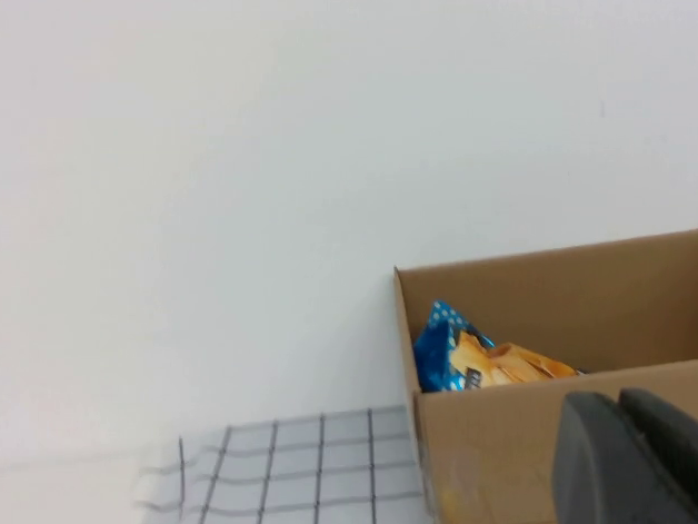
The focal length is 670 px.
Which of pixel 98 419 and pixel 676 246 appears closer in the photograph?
pixel 676 246

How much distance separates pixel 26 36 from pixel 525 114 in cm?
41.5

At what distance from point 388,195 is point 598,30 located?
8.46 inches

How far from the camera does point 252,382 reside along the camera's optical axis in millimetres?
683

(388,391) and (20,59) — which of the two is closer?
(20,59)

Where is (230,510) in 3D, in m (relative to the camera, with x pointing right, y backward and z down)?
(-0.103, -0.589, 0.217)

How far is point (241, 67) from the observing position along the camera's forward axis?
1.843ft

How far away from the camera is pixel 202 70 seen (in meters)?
0.56

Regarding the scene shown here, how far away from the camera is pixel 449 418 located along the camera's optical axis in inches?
17.17

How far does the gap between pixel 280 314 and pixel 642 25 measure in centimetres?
40.0

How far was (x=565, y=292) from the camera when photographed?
2.074 ft

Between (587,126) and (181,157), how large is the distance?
350mm

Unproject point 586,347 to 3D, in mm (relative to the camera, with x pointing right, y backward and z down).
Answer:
(229, -654, 83)

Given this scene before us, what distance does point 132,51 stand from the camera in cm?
55.6

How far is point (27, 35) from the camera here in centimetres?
55.1

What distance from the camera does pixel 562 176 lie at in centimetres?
60.2

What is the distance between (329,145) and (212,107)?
10.3 centimetres

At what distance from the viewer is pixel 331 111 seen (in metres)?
0.58

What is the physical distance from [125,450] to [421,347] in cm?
33.9

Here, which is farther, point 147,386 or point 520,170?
point 147,386

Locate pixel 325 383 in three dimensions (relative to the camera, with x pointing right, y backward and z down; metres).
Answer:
(-0.024, -0.686, 0.124)
